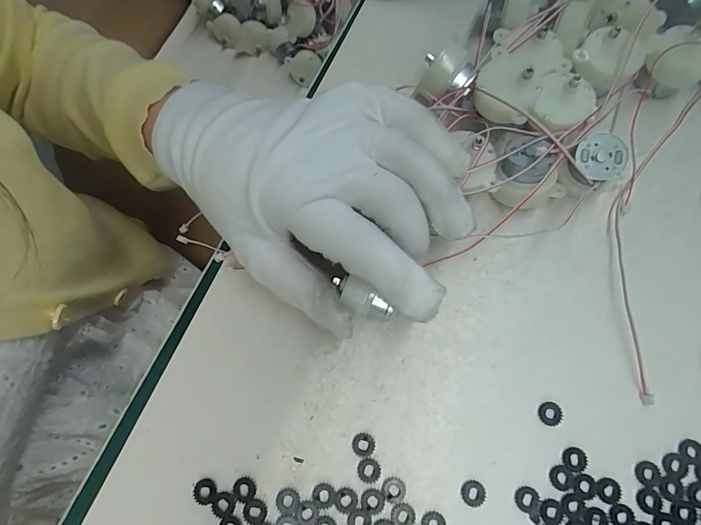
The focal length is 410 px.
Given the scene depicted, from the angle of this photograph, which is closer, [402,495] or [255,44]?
[402,495]

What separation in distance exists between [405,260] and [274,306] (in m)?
0.077

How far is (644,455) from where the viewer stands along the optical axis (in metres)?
0.188

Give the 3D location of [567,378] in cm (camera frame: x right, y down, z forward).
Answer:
(10.5, 5.6, 19.9)

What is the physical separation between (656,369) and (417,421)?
0.118m

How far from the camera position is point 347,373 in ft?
0.664

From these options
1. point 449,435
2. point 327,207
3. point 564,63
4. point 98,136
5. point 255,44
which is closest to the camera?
point 327,207

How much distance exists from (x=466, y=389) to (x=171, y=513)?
0.481ft

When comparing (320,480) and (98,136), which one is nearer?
(320,480)

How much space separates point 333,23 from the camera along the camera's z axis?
0.406m

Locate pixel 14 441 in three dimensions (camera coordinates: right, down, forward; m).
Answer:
(-0.156, 0.083, 0.191)

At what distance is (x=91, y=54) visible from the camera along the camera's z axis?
0.823 feet

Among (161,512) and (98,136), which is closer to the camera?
(161,512)

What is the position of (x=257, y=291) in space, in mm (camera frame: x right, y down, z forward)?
(-48, 15, 215)

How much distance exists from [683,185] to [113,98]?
0.318 metres

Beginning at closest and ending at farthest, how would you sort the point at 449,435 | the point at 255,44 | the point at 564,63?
the point at 449,435
the point at 564,63
the point at 255,44

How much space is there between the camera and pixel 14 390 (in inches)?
7.33

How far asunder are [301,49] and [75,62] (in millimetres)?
220

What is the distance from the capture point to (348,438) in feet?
0.636

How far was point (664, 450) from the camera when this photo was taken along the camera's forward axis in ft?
0.618

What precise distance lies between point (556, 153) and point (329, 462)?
18.2cm

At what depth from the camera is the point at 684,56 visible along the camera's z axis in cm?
22.2

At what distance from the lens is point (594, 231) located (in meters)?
0.219
